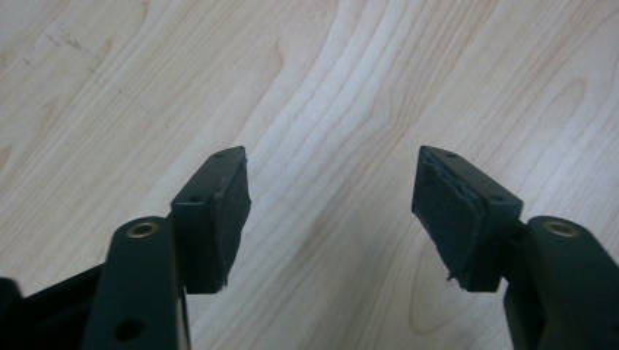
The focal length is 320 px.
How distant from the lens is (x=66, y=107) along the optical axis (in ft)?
0.592

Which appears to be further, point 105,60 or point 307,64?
point 105,60

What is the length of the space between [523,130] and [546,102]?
1.7 cm

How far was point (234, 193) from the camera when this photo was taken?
91 millimetres

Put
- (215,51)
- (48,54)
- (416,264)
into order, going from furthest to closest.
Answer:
(48,54), (215,51), (416,264)

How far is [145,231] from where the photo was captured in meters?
0.073

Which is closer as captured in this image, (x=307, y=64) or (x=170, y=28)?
(x=307, y=64)

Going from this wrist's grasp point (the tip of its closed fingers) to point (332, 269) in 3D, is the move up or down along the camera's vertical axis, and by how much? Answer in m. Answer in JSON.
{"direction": "down", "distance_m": 0.036}

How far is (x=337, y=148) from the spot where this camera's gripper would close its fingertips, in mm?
36

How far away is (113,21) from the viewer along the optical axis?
197mm

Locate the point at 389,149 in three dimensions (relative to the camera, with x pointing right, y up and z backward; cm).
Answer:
(3.5, 1.1, -14.0)

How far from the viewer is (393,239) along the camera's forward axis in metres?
0.128

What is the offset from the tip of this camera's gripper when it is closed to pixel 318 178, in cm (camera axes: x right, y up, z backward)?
(-0.6, 0.0, -3.0)

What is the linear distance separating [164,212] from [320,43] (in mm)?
115

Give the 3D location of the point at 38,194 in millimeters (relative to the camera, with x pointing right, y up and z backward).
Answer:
(-141, -10, -164)

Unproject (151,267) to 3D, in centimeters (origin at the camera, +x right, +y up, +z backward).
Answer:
(-3.1, -1.8, -6.1)

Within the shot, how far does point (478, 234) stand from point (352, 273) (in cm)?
6.3

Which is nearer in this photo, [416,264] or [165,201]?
[416,264]

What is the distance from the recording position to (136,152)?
0.162m

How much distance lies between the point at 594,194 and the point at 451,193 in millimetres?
83

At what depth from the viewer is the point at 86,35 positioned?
0.197 m

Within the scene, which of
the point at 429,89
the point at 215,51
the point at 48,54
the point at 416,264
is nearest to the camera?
the point at 416,264

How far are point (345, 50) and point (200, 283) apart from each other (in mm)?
130

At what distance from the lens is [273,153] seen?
14.9 cm

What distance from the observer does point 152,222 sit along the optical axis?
0.074 m

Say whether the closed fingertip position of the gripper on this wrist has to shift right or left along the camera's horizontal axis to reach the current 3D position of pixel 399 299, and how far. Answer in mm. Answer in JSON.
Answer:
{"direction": "right", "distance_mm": 25}
